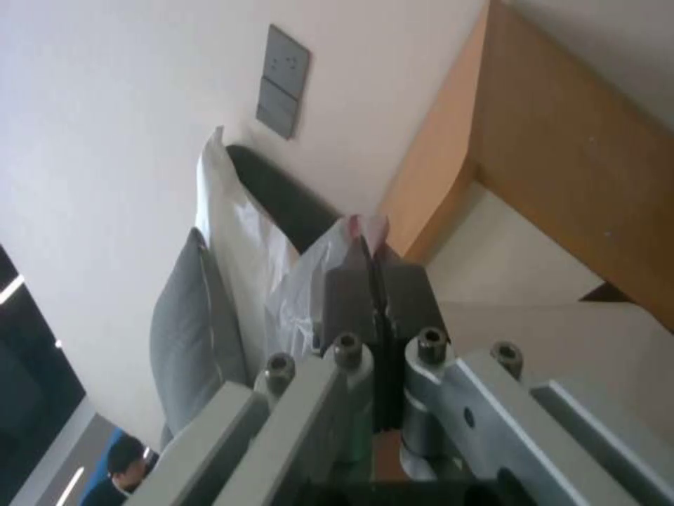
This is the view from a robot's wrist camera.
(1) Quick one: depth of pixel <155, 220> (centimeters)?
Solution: Looking through the camera, pixel <155, 220> is about 116.5 cm away.
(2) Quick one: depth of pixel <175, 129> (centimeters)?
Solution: Looking through the camera, pixel <175, 129> is about 90.3 cm away.
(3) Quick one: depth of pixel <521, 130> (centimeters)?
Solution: Looking through the camera, pixel <521, 130> is about 35.3 cm away.
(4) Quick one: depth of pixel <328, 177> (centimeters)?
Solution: Looking through the camera, pixel <328, 177> is about 80.9 cm away.
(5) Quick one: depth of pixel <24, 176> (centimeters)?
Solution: Looking through the camera, pixel <24, 176> is about 133.1 cm away.
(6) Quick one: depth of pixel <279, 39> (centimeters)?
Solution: Looking through the camera, pixel <279, 39> is about 66.6 cm away.
